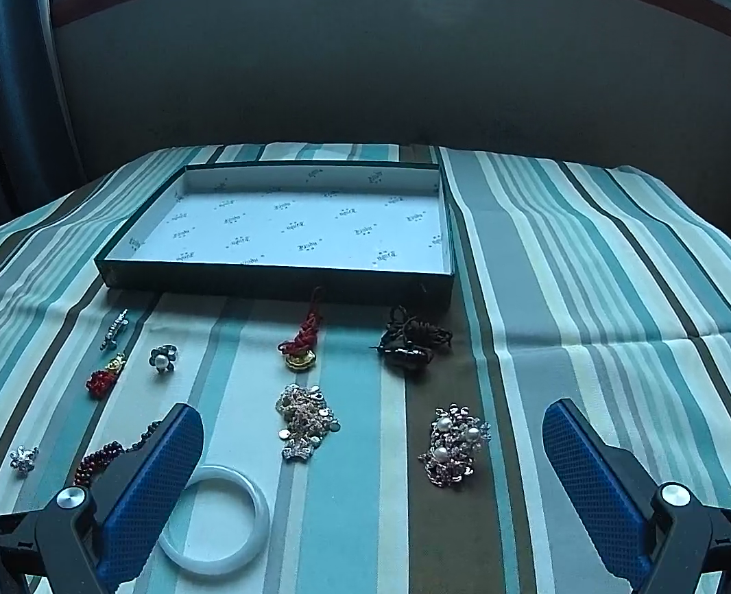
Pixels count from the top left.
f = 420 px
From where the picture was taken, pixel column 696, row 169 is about 804 millimeters away.
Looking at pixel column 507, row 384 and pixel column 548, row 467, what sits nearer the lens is pixel column 548, row 467.
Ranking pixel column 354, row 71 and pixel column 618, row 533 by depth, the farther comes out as pixel column 354, row 71.
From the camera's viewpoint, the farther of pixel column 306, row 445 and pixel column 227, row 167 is pixel column 227, row 167.
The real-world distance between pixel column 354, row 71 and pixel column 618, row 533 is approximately 883 millimeters.
